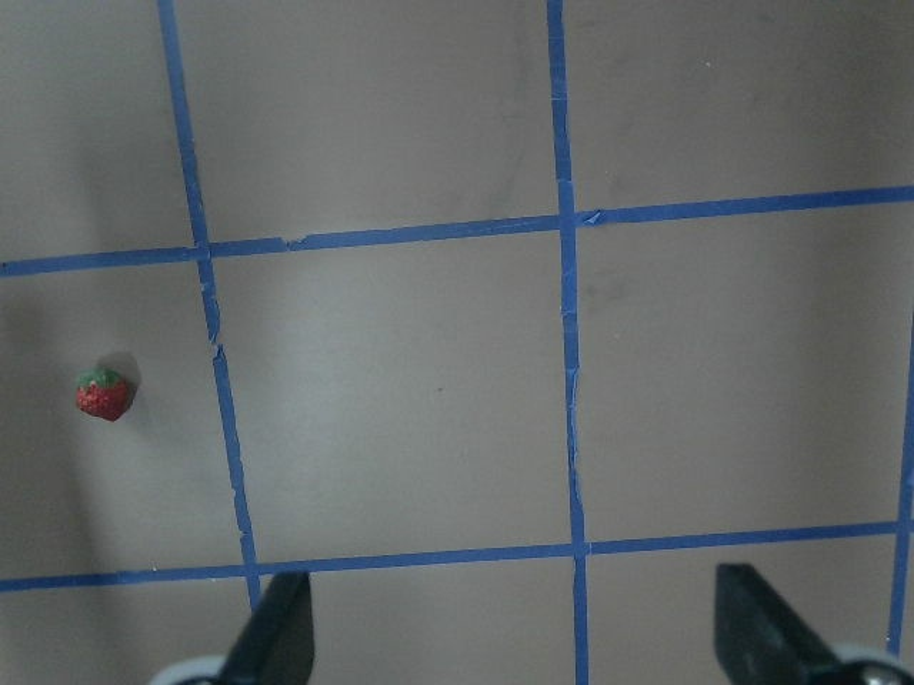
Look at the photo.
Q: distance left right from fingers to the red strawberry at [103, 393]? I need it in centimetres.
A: 25.1 cm left, approximately.
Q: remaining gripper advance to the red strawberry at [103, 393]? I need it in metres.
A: 0.278 m along the approach axis.
